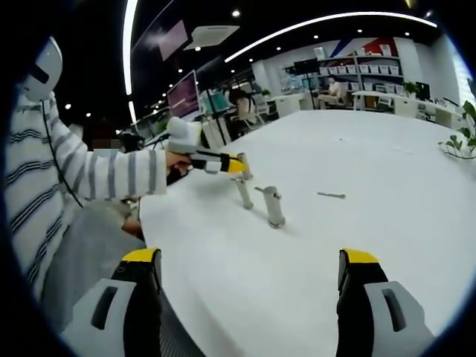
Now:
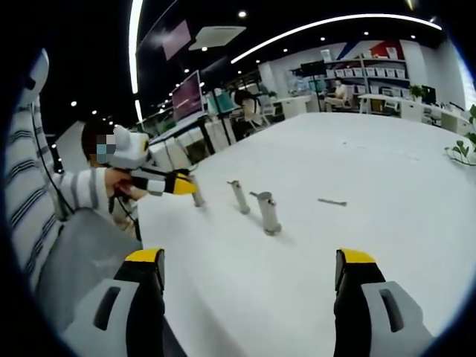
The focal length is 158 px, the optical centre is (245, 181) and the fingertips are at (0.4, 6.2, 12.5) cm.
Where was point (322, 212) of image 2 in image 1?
[323, 205]
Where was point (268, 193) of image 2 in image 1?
[273, 187]
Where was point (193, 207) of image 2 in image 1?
[196, 203]
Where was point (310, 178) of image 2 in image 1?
[309, 172]
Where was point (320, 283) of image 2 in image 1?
[322, 278]
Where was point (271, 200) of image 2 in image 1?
[277, 193]
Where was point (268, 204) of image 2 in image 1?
[273, 198]
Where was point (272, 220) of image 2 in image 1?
[277, 213]
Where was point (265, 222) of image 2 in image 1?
[270, 215]
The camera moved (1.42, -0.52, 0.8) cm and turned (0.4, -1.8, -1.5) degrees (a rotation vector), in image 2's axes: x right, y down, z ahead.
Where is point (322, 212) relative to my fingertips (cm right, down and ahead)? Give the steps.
Same point in image 1: (323, 205)
Lens distortion: small
Without the rotation = (323, 205) rotated by (-0.4, 1.8, 1.5) degrees = (329, 209)
Parallax in x = 329 - 322 = 7 px, too small to triangulate
Depth ~ 22.6 cm
Right of the camera ~ 12.2 cm
Down from the camera ~ 4.9 cm
Offset = (right, down, depth) - fingertips = (12.2, 4.9, 22.6) - (0.4, 6.2, 12.5) = (11.8, -1.3, 10.1) cm
Would closing now pinch that exact spot? no
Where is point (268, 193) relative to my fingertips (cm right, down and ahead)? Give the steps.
Same point in image 1: (273, 187)
Lens distortion: small
Without the rotation = (273, 187) rotated by (-0.4, 1.8, 1.5) degrees = (278, 189)
Parallax in x = 278 - 268 = 10 px
Pixels from centre = 278 - 245 = 33 px
Depth = (focal length * move right - pixels from centre * move ahead) / parallax = (158 * 1.42 - 33 * 0.8) / 10 = (224.36 - 26.4) / 10 = 197.96 / 10 = 19.8 cm
Right of the camera = (x - centre x) * depth / focal length = (268 - 245) * 19.8 / 158 = 2.9 cm
Down from the camera = (y - centre y) * depth / focal length = (193 - 181) * 19.8 / 158 = 1.5 cm
Offset = (right, down, depth) - fingertips = (2.9, 1.5, 19.8) - (0.4, 6.2, 12.5) = (2.5, -4.7, 7.3) cm
Would closing now pinch that exact spot? no
